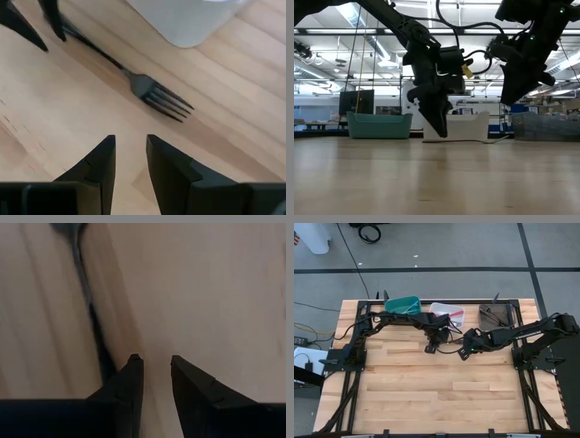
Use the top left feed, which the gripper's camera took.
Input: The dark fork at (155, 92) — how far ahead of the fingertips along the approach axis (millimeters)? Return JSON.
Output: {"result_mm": 97}
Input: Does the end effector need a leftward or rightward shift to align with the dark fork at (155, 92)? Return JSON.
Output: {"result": "right"}
